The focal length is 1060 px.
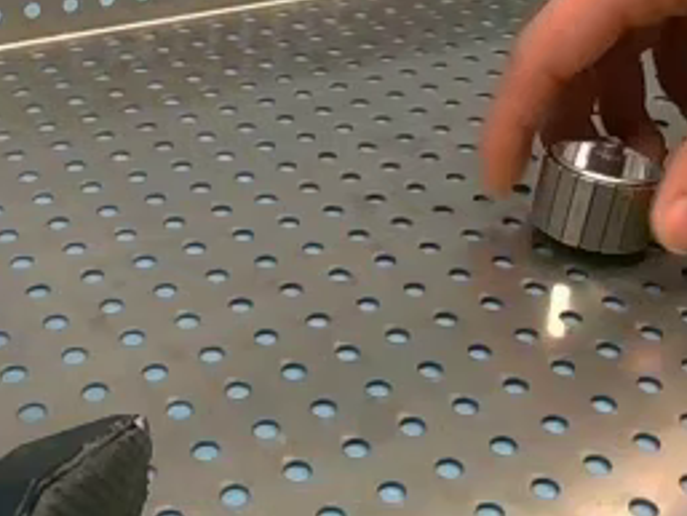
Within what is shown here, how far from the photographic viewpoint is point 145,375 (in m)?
0.26

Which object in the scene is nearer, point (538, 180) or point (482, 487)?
point (482, 487)

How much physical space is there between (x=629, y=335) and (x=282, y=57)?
7.62 inches

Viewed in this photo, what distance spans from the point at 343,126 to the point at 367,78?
1.55 inches

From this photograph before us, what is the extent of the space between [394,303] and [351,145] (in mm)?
88

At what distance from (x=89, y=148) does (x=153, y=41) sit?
8.7cm

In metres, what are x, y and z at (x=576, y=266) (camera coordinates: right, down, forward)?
(0.066, 0.003, 0.300)

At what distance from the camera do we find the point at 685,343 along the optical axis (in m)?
0.27

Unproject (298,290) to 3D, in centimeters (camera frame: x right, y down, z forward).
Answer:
(-1.2, 0.9, 28.8)

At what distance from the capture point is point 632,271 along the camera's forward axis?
298mm

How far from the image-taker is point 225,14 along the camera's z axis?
0.44 m

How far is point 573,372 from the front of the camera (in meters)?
0.26

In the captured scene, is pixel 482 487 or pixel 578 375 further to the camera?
pixel 578 375

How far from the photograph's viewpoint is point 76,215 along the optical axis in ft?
1.02

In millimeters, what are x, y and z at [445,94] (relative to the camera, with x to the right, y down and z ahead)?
(37, -60, 389)

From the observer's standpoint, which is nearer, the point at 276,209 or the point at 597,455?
the point at 597,455

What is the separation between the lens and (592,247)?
0.30 metres

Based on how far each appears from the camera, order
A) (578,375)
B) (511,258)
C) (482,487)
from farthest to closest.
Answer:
(511,258) > (578,375) > (482,487)

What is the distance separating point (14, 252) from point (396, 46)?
0.19m

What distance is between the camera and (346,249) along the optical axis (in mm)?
302

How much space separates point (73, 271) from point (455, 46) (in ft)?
0.66

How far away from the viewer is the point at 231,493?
22.4cm

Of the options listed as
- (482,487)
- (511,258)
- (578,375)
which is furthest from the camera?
(511,258)
